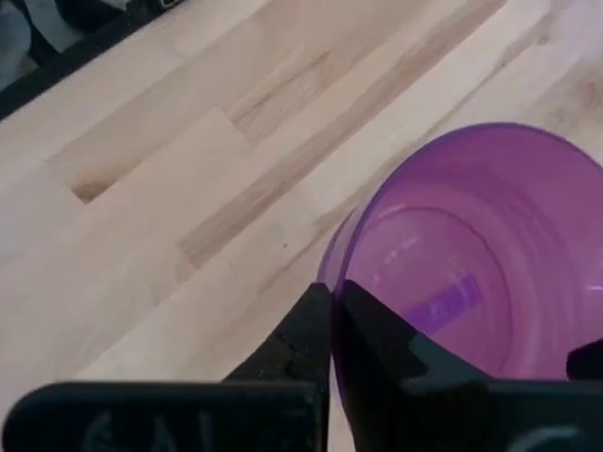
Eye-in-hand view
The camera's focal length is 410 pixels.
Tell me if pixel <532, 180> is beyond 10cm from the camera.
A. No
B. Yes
B
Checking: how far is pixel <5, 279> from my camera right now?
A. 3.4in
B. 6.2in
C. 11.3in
C
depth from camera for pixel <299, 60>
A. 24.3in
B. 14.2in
B
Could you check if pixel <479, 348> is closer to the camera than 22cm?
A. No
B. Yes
B
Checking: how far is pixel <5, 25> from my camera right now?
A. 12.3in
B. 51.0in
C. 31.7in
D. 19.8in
A
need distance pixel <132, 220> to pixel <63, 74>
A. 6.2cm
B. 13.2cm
B
